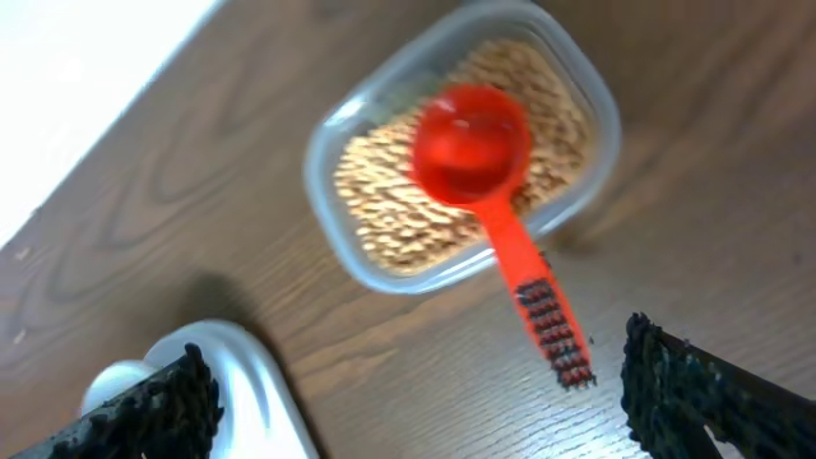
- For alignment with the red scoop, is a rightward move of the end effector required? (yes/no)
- yes
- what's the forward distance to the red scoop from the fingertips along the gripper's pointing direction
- 0.141 m
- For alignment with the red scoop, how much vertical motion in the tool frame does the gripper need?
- 0.022 m up
